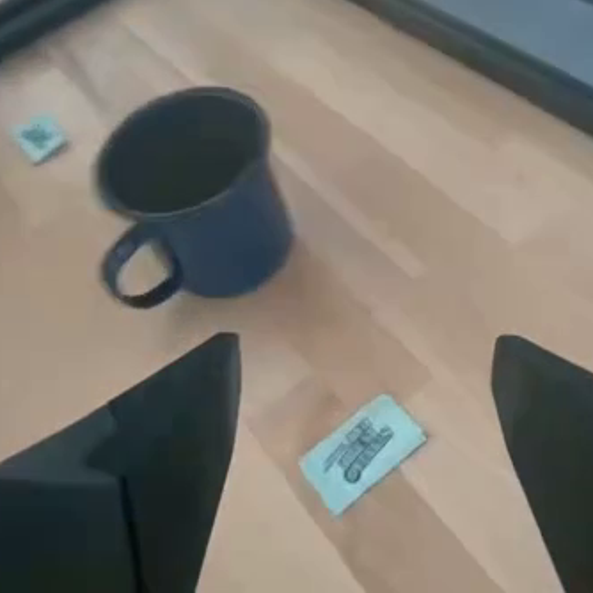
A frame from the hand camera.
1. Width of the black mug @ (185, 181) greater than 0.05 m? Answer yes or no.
Yes
